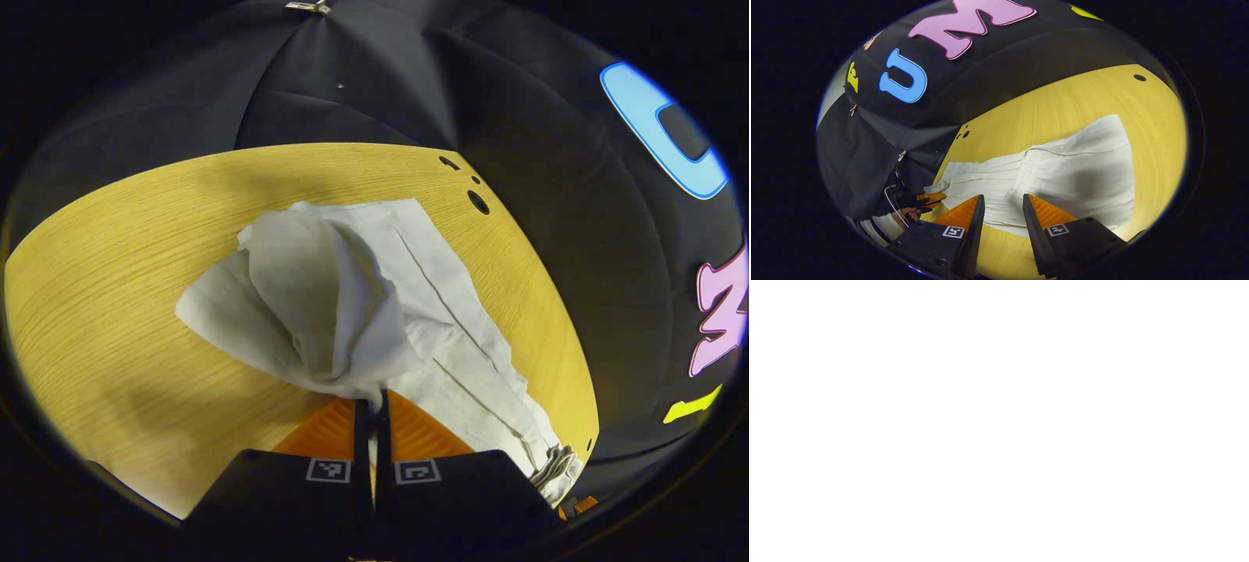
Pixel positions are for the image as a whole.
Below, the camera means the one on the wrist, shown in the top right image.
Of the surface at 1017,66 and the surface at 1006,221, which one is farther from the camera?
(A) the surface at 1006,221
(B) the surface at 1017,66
(B) the surface at 1017,66
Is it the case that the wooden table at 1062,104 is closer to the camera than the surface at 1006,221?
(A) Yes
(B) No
(B) No
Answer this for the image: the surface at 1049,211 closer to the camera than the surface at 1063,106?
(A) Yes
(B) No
(A) Yes
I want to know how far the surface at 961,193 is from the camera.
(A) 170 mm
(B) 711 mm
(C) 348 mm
(C) 348 mm
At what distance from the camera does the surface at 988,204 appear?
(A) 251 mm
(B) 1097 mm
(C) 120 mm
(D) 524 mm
(A) 251 mm
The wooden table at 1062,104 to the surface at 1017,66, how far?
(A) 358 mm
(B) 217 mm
(B) 217 mm
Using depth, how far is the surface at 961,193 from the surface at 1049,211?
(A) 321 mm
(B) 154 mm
(A) 321 mm
